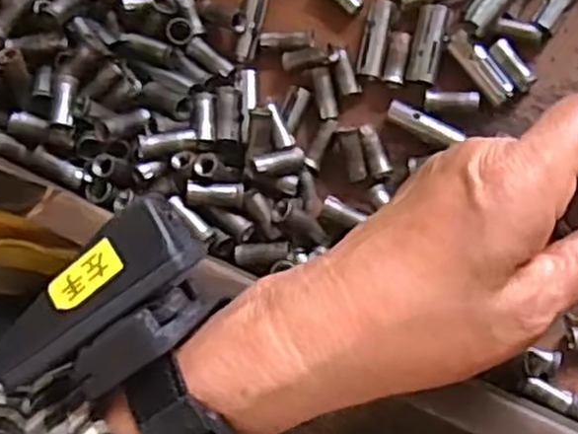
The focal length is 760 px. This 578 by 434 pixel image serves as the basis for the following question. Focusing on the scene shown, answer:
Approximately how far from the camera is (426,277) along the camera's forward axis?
228 mm

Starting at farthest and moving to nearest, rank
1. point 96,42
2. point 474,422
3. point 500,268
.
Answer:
point 96,42, point 474,422, point 500,268

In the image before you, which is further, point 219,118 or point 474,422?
point 219,118

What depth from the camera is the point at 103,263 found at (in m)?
0.24

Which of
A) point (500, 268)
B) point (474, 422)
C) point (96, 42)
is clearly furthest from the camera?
point (96, 42)

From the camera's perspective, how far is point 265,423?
238mm

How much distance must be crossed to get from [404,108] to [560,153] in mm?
119

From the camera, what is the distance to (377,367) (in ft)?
0.76

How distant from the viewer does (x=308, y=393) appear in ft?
0.77

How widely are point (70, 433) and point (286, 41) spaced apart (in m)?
0.20

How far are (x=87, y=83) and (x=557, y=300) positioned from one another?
22.2 centimetres

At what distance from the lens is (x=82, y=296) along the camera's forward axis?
0.794 ft

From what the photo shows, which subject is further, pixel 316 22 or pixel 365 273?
pixel 316 22

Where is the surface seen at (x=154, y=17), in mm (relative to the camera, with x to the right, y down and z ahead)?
(-63, -94, 359)

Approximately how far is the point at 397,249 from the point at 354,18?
0.528 feet

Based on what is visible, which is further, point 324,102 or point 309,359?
point 324,102

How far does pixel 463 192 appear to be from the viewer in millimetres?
232

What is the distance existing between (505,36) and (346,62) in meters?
0.07

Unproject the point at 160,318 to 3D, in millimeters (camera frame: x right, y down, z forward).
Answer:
(-39, 31, 240)

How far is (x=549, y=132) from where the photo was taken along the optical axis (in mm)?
238

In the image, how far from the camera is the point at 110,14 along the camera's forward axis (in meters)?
0.37

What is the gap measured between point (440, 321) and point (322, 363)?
38 mm

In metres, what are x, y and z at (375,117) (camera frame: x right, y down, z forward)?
(0.040, -0.046, 0.351)
